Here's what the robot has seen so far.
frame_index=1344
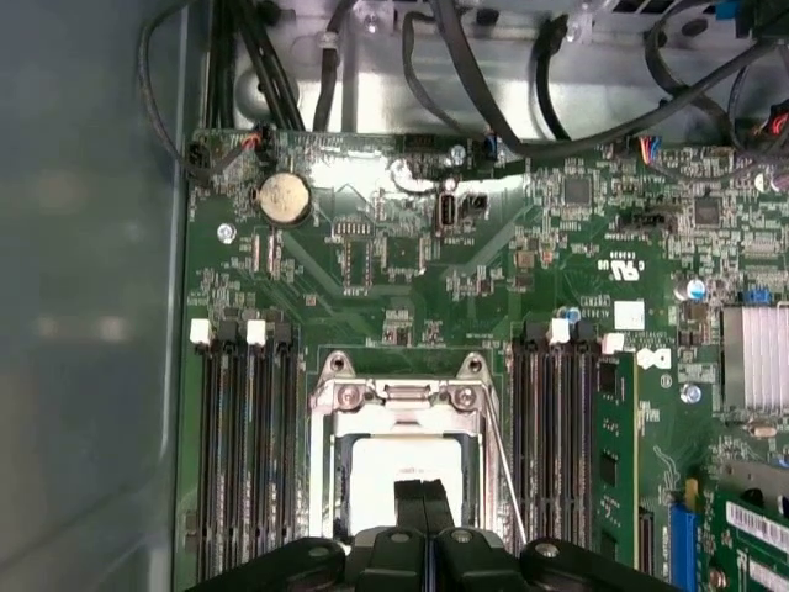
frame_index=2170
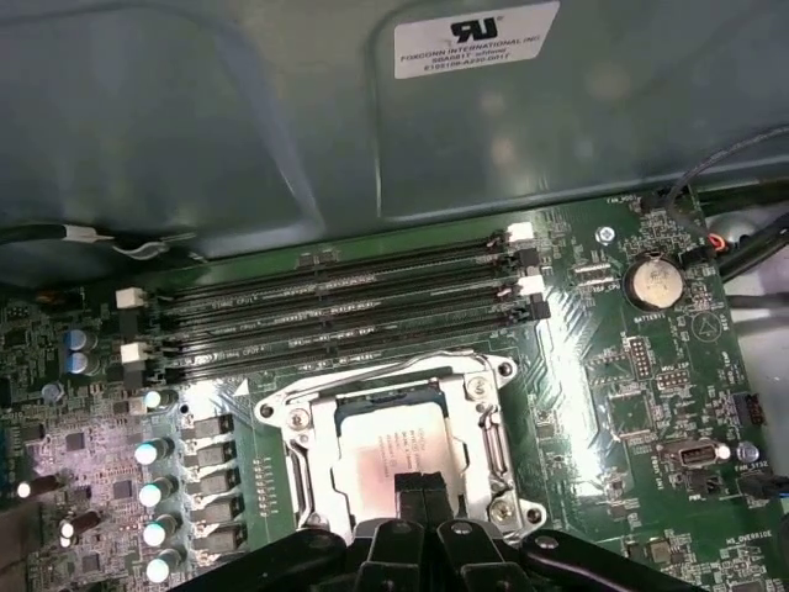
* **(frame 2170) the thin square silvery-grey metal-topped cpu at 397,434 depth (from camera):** 181 millimetres
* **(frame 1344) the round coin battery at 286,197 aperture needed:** 22 millimetres
